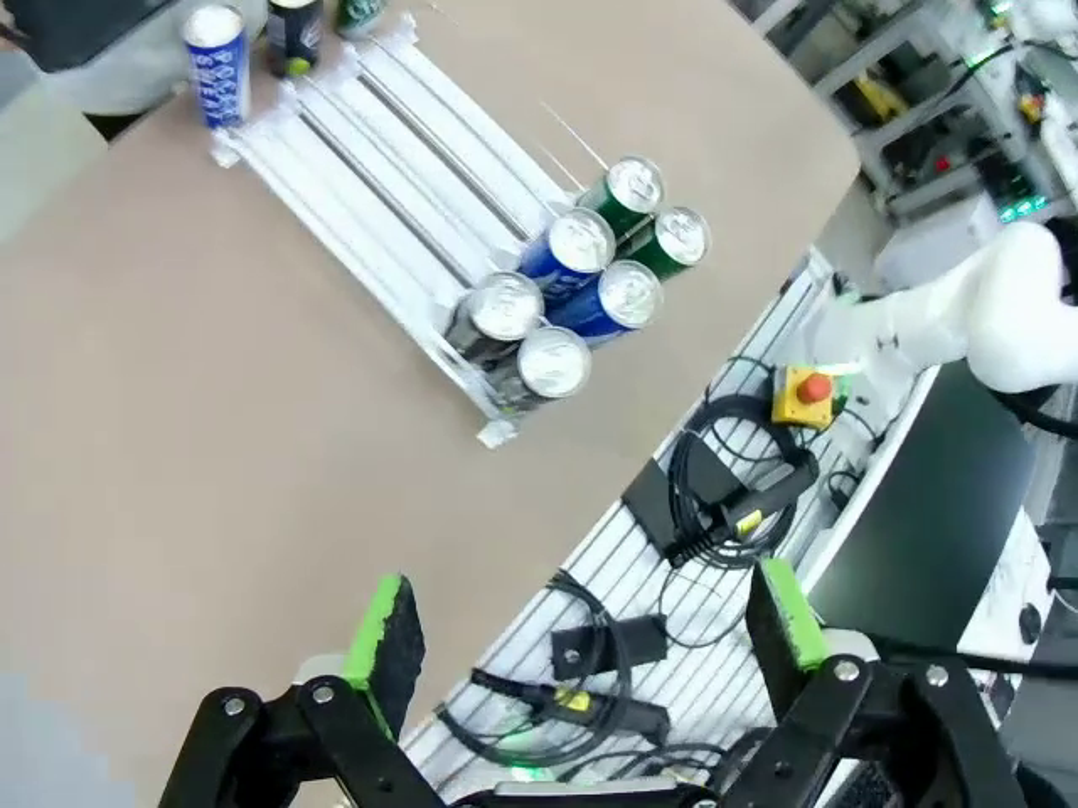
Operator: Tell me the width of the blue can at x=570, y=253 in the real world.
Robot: 0.047 metres
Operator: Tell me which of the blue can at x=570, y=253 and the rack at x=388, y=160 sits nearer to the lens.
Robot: The blue can
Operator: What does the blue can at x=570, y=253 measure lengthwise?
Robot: 0.069 metres
